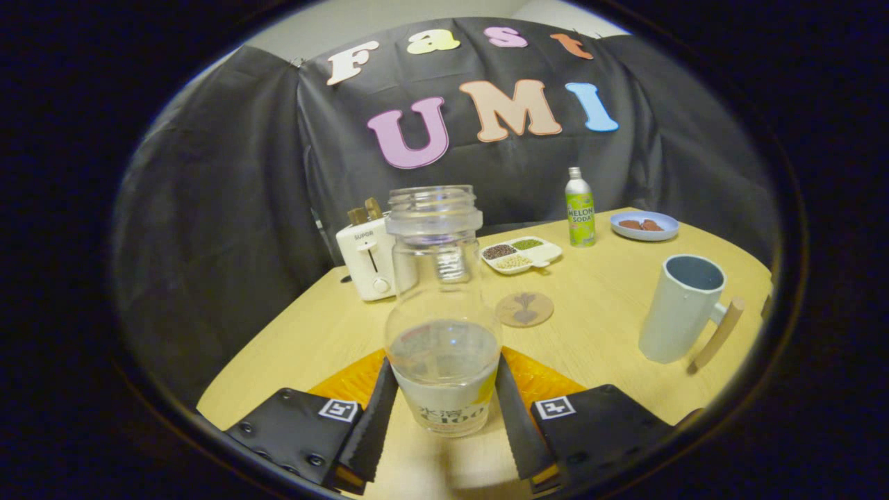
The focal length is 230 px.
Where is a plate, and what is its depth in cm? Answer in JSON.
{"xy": [644, 225], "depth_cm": 41.4}
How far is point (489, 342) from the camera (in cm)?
10.0
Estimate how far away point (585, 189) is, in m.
0.38
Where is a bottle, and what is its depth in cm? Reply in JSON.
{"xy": [442, 312], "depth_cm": 9.5}
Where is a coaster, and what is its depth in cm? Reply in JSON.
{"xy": [524, 307], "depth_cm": 30.4}
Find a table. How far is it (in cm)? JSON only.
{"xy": [611, 312], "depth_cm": 23.9}
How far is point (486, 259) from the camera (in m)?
0.48
